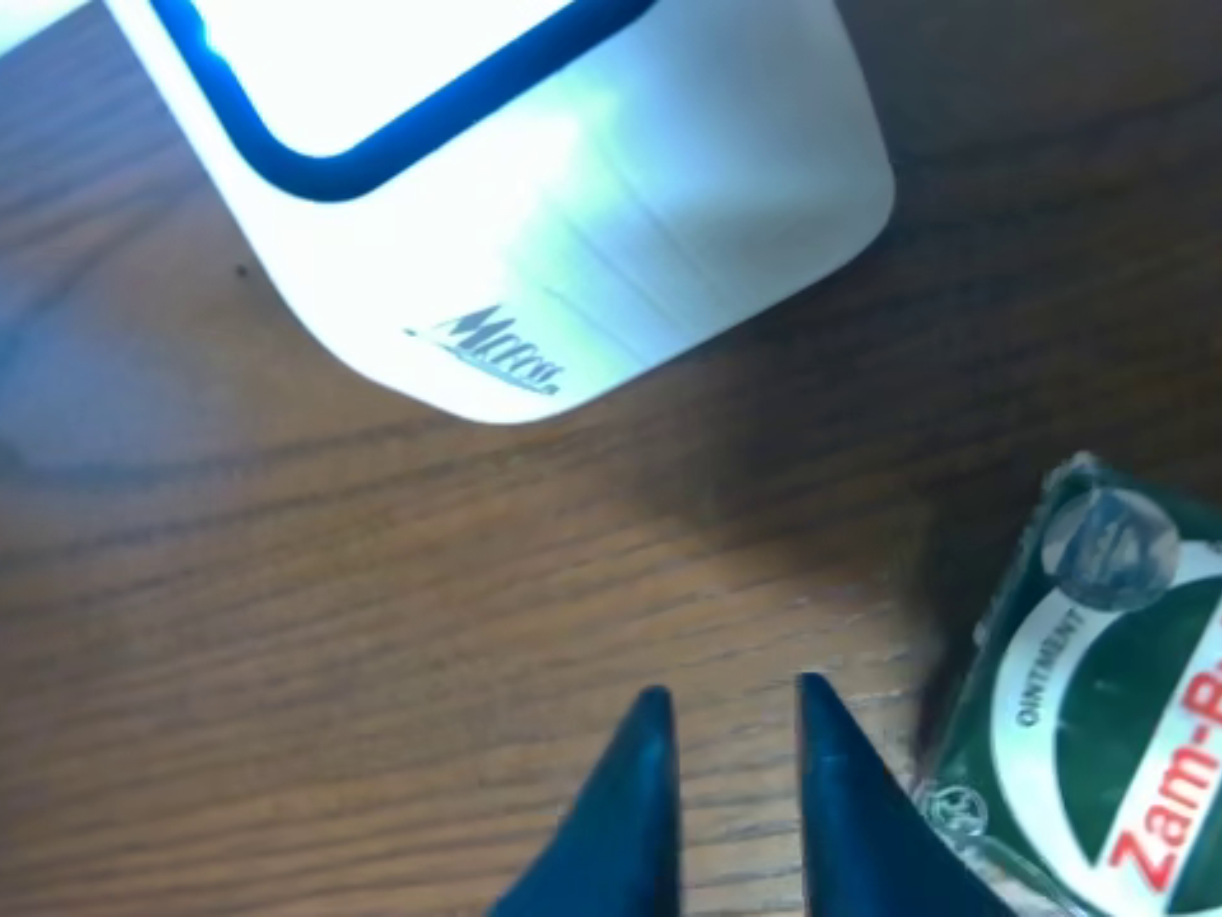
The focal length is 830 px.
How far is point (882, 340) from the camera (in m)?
0.157
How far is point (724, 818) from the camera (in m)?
0.160
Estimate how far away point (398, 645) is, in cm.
18.4
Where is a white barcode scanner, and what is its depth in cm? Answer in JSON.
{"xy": [518, 177], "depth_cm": 10.8}
